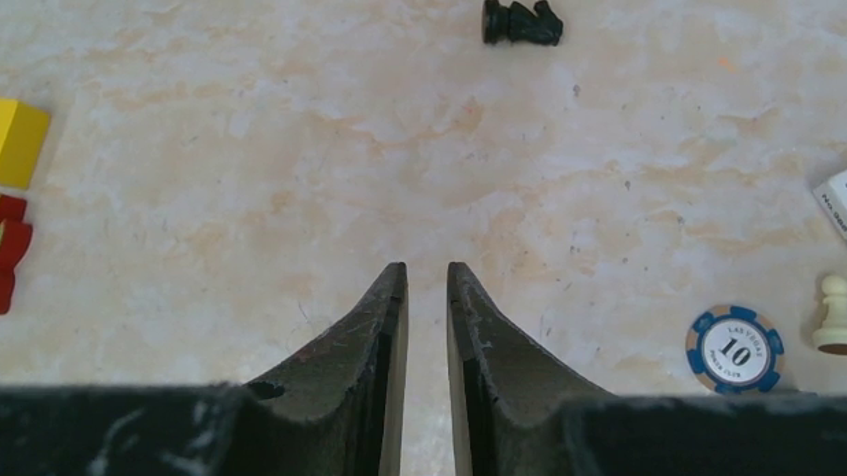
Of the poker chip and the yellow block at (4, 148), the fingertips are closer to the poker chip.
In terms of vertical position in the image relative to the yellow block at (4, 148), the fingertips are further down.
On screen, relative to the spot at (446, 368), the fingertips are higher.
